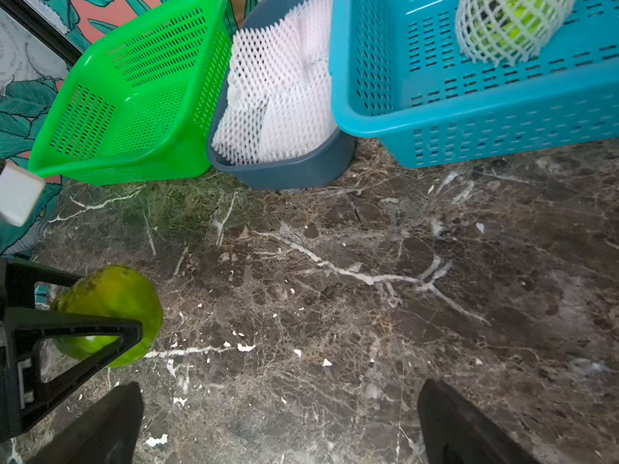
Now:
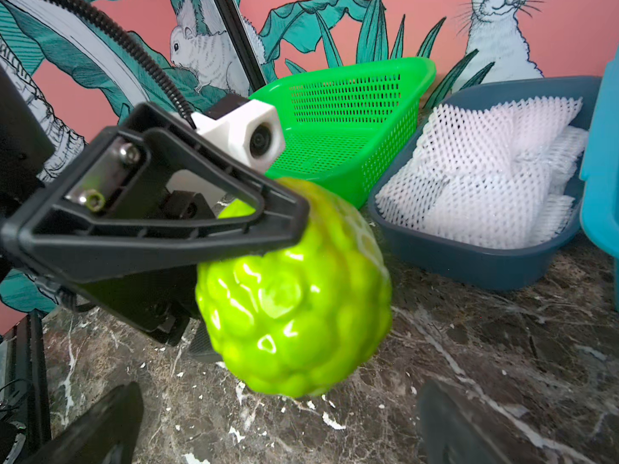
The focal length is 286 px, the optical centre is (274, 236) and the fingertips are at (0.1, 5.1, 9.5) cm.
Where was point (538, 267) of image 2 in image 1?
[345, 152]
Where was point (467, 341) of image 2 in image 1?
[317, 233]
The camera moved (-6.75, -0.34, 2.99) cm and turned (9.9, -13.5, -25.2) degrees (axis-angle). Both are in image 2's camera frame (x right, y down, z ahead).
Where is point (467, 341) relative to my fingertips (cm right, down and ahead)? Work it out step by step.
In image 1: (317, 233)
Lens distortion: small
With the camera's turn undone = (317, 233) rotated by (-9.9, 13.5, 25.2) degrees = (375, 319)
Parallax in x = 375 - 467 = -92 px
Pixels from centre = 375 - 274 = 101 px
Depth = (focal length * move right - pixels from centre * move ahead) / parallax = (286 * (-6.75) - 101 * 2.99) / (-92) = (-1930.5 - 301.99) / (-92) = -2232.49 / (-92) = 24.3 cm
Right of the camera: about 16.4 cm
Down from the camera: about 8.2 cm
Offset = (right, down, depth) - fingertips = (16.4, 8.2, 24.3) - (0.1, 5.1, 9.5) = (16.3, 3.1, 14.8) cm
Between the fingers? no
